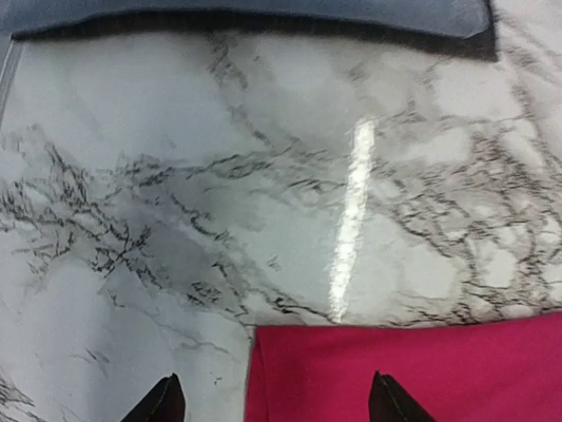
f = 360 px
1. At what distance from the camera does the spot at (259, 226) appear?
Close to 163 mm.
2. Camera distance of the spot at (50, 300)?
Depth: 160 mm.
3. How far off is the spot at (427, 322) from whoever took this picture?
165 mm, roughly.
